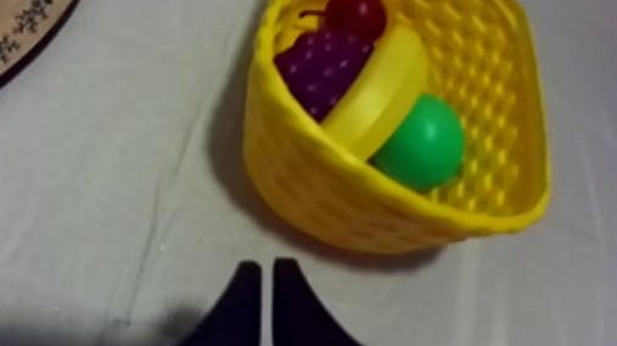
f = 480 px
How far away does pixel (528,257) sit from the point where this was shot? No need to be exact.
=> Its depth is about 361 millimeters.
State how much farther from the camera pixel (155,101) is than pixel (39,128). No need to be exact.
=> Pixel (155,101) sits 38 millimeters further back.
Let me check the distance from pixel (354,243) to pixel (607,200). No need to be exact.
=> The distance is about 372 millimeters.
